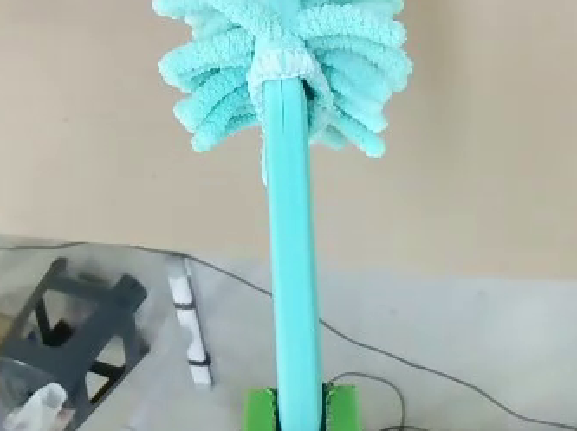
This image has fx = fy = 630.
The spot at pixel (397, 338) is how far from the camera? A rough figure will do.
66 inches
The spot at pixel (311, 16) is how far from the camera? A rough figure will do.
5 inches
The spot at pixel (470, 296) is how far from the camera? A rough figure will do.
61 inches
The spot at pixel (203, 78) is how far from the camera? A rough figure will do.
6 inches
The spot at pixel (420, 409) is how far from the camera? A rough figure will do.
70 inches
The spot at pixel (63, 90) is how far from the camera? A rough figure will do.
20 inches
